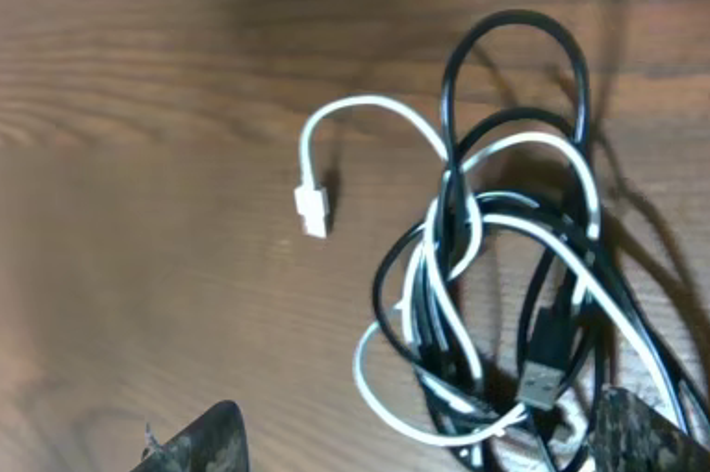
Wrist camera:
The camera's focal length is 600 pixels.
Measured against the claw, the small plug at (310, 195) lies left.
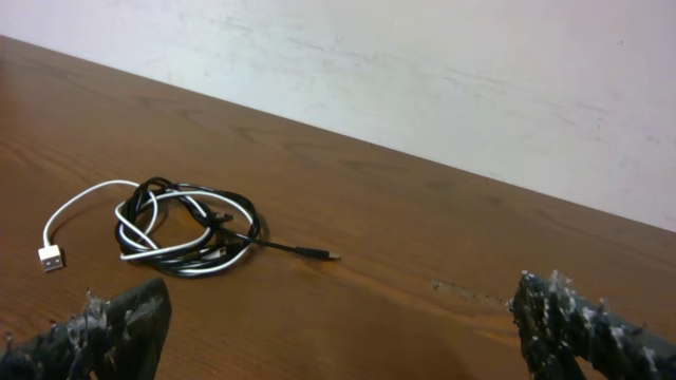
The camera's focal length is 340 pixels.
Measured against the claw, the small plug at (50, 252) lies left.
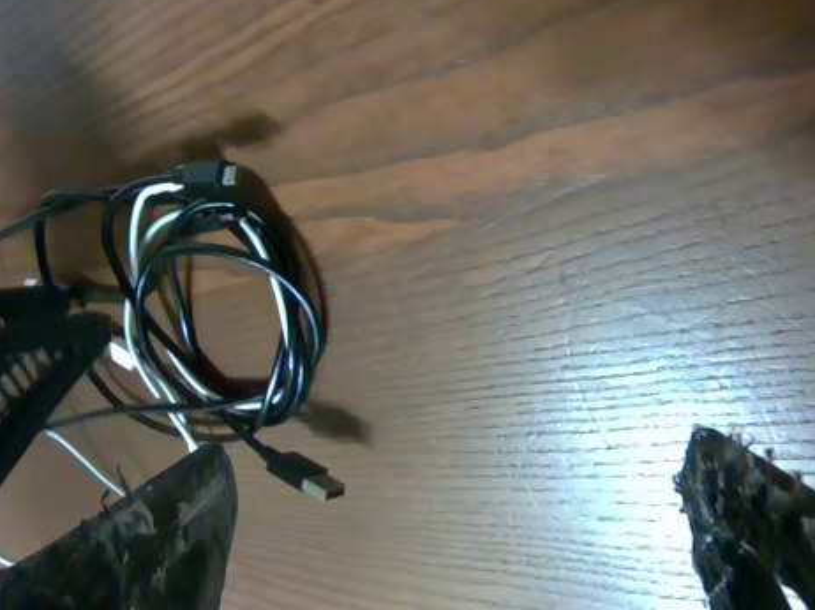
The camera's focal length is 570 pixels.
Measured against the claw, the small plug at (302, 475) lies left.
